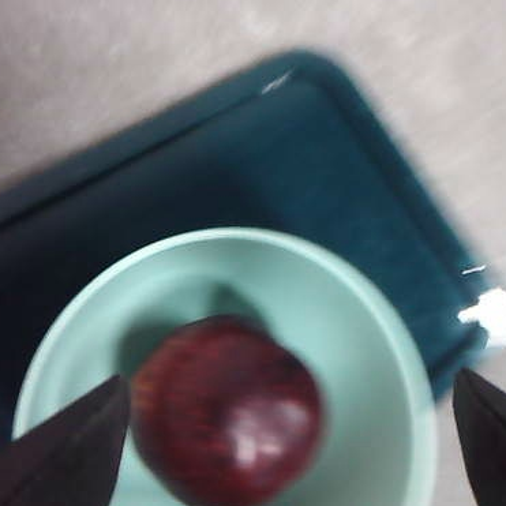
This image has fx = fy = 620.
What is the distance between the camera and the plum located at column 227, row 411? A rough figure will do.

Estimated at 18 cm.

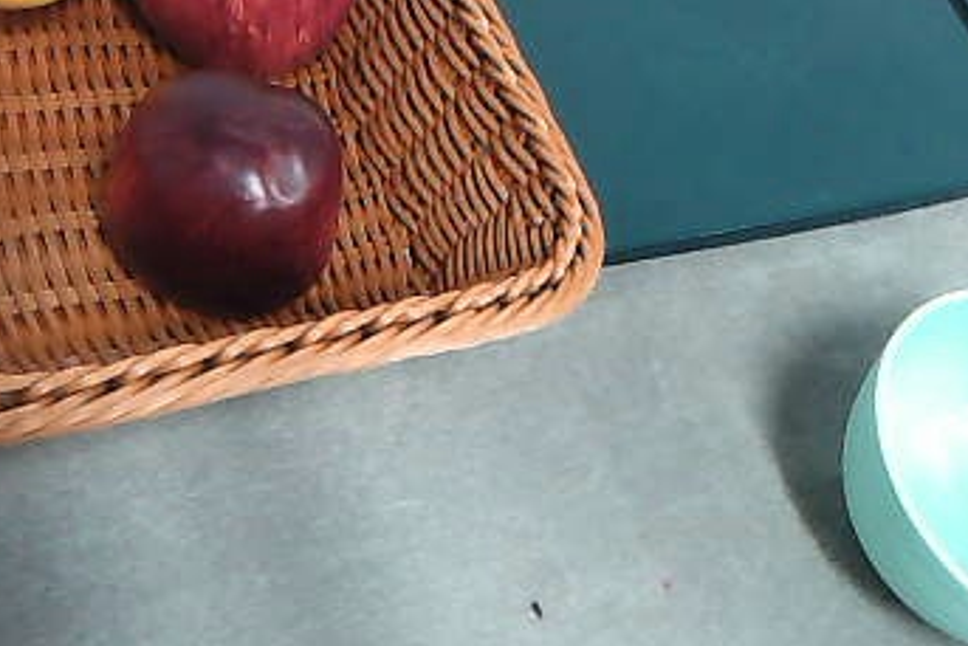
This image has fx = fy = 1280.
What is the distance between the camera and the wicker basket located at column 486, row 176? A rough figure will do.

Estimated at 38 cm.

